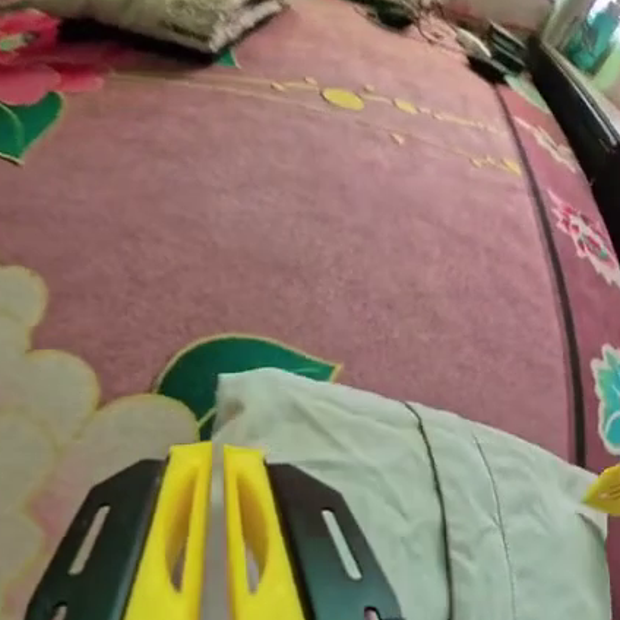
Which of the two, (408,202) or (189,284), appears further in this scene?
(408,202)

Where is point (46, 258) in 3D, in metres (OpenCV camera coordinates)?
(-0.233, -0.063, 0.334)

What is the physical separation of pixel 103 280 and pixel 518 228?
1.693ft

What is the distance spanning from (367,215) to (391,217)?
2.9 centimetres

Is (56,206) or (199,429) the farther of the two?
(56,206)

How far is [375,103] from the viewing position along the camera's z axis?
0.624m

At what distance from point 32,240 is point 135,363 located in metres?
0.175

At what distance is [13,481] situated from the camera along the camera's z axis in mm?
222

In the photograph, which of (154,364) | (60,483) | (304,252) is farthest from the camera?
(304,252)

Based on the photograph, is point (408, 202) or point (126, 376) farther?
point (408, 202)

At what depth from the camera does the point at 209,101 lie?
527mm

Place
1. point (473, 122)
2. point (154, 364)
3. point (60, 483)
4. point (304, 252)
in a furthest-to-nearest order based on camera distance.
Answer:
1. point (473, 122)
2. point (304, 252)
3. point (154, 364)
4. point (60, 483)

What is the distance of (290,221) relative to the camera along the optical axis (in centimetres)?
42.3

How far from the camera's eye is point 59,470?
0.777ft

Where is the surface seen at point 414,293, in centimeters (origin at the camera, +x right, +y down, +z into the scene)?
(10.2, -2.0, 41.3)

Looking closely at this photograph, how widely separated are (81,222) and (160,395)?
20.2 centimetres

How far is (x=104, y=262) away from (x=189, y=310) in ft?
0.308

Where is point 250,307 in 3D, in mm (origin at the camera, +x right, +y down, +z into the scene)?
(-49, -3, 352)

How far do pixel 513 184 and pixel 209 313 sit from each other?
1.741 ft

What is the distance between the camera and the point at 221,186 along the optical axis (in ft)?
1.417

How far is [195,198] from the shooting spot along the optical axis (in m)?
0.414

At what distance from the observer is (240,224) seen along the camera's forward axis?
0.405 metres

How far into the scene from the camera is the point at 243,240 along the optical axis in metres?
0.393
